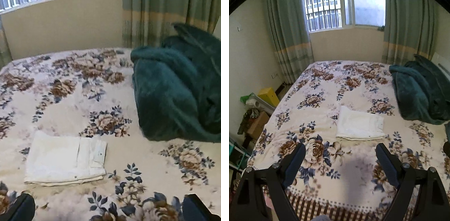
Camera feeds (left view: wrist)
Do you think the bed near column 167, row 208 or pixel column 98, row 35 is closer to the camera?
The bed near column 167, row 208.
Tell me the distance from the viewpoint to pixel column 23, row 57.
1.70 metres.
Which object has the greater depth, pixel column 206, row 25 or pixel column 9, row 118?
Pixel column 206, row 25.
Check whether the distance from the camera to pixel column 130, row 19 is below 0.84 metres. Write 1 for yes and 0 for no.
0
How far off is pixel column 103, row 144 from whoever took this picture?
0.67 metres.
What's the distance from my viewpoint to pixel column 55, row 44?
1.64 metres.
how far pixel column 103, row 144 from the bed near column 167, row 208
0.33 metres.
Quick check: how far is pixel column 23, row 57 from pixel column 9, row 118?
1.15 metres.
